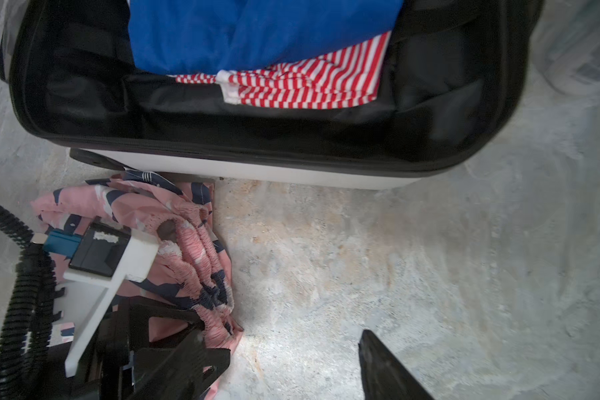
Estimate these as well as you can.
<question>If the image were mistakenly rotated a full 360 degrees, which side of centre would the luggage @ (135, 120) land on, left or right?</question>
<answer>Left</answer>
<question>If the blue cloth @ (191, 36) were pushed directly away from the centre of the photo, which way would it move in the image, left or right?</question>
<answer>Left</answer>
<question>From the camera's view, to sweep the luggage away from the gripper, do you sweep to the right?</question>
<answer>No</answer>
